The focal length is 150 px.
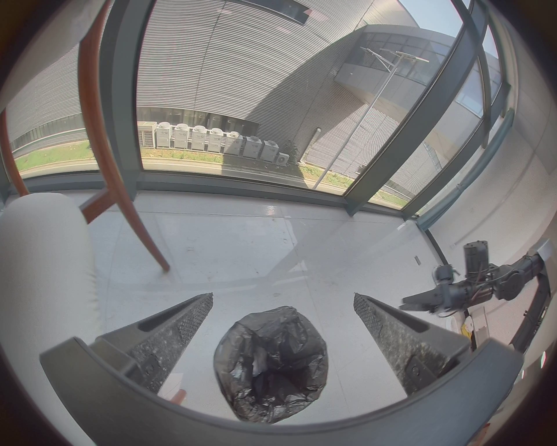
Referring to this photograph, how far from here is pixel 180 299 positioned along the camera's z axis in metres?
0.43

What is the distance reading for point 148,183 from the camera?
585mm

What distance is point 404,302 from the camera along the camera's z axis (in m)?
0.85
